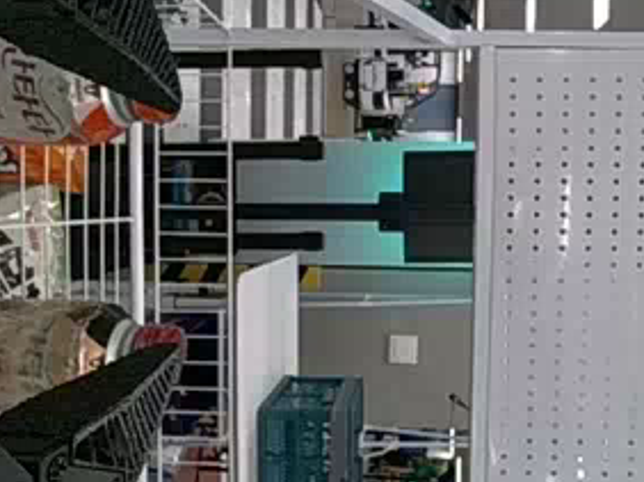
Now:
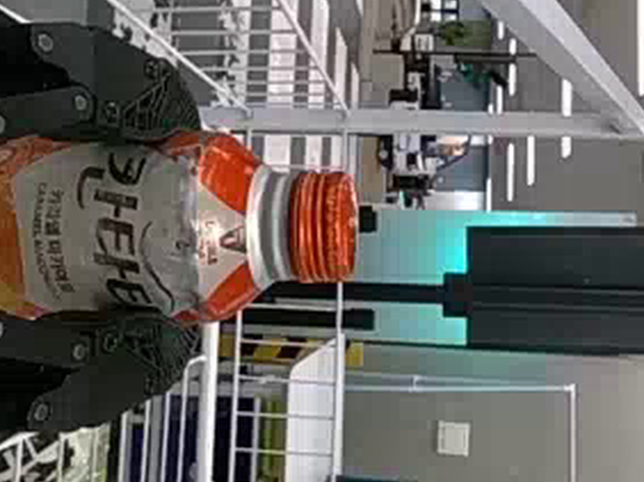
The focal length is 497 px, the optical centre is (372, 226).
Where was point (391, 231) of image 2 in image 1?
[337, 159]
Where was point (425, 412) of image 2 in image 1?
[377, 325]
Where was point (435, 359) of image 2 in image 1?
[386, 280]
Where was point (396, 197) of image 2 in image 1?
[364, 137]
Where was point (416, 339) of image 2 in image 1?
[369, 262]
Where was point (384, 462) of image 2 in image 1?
[342, 372]
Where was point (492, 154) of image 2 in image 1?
[462, 93]
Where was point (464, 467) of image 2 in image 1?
[414, 374]
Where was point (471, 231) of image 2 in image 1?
[407, 156]
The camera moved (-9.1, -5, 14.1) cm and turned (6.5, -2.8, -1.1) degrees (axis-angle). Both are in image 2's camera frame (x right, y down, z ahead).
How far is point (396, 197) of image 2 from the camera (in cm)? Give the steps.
Match in image 1: (364, 137)
Lens distortion: small
Without the rotation = (364, 137) rotated by (-6.5, 2.8, 1.1) degrees = (389, 194)
Shift in x = 389 − 396 = -7 px, too small to triangulate
Estimated depth ≈ 831.8 cm
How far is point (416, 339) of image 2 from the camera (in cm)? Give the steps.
Match in image 1: (369, 262)
Lens distortion: small
Without the rotation = (369, 262) rotated by (-6.5, 2.8, 1.1) degrees = (392, 320)
Shift in x = 392 − 416 = -24 px
Pixels from centre = 392 − 372 = 20 px
Depth = (focal length × move right − pixels from centre × move ahead) ÷ shift = (497 × (-9.1) − 20 × 14.1) ÷ (-24) = (-4522.7 − 282) ÷ (-24) = -4804.7 ÷ (-24) = 200.2 cm
